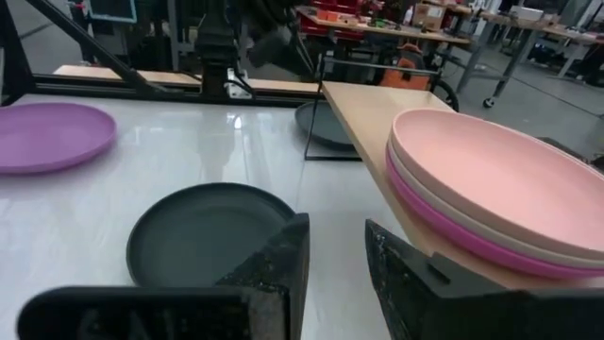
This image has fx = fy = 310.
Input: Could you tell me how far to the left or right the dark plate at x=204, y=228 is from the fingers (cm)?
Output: 13.3 centimetres left
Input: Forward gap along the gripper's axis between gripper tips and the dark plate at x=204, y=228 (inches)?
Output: 9.1 inches
